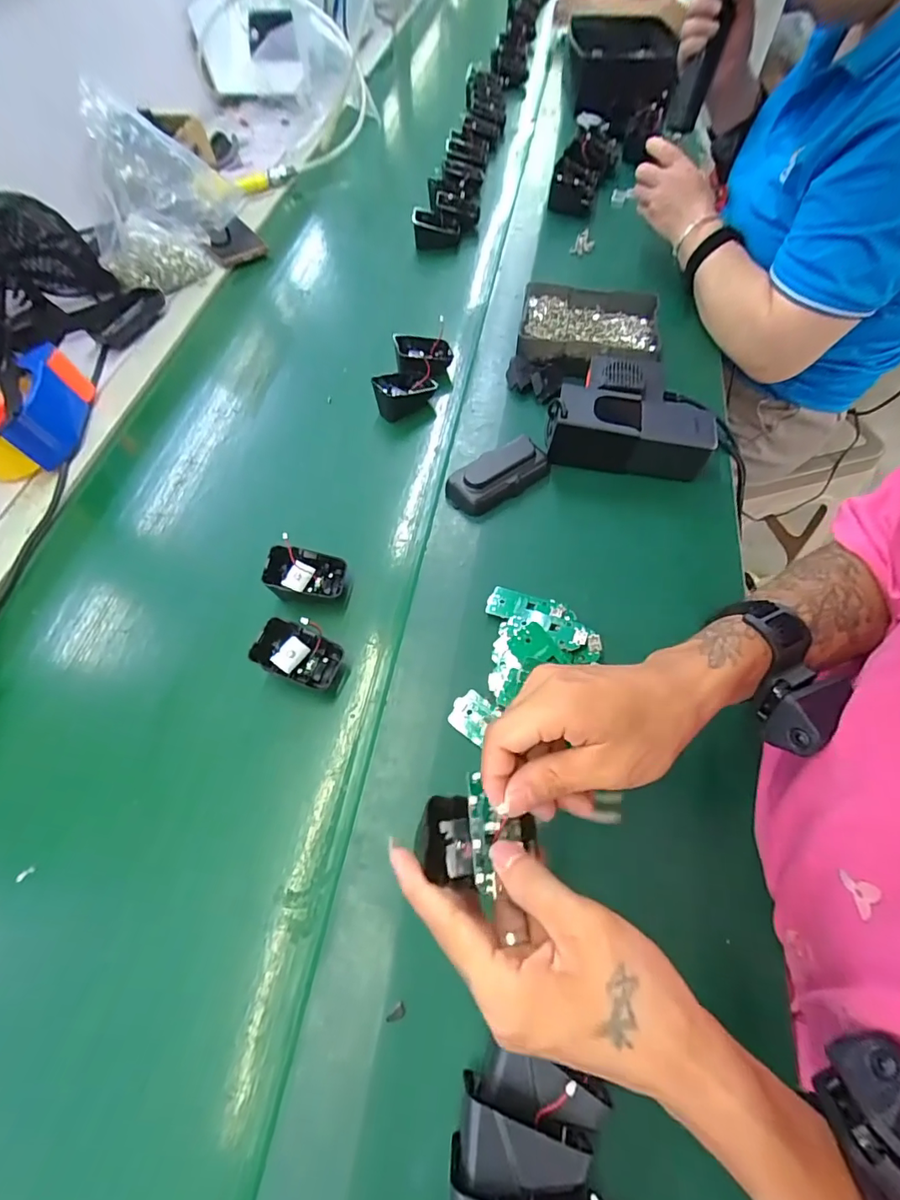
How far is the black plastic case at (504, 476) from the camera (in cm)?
50.6
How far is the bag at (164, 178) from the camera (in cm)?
68.2
